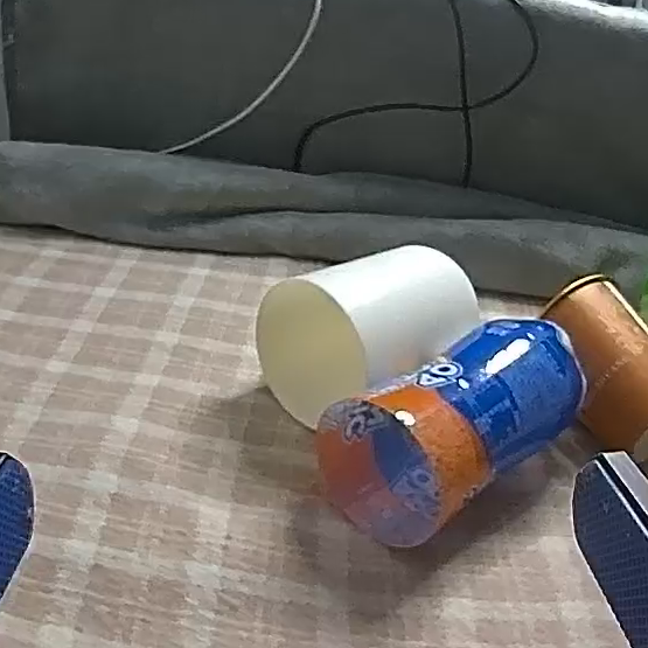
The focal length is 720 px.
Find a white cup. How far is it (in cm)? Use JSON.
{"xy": [346, 328], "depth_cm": 29.8}
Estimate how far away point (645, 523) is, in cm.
8.8
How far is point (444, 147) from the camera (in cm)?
48.3
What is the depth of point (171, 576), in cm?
24.1
